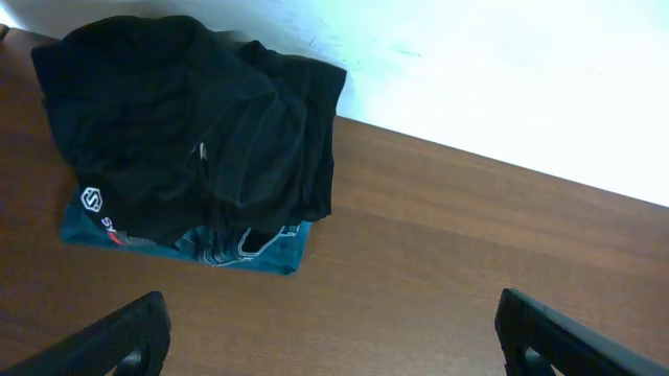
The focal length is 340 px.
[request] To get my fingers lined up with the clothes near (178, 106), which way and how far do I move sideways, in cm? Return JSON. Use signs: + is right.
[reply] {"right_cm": -13.3}
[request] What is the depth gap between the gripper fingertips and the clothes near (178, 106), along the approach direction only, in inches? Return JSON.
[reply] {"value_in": 8.5}
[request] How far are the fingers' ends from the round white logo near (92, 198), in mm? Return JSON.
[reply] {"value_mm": 315}
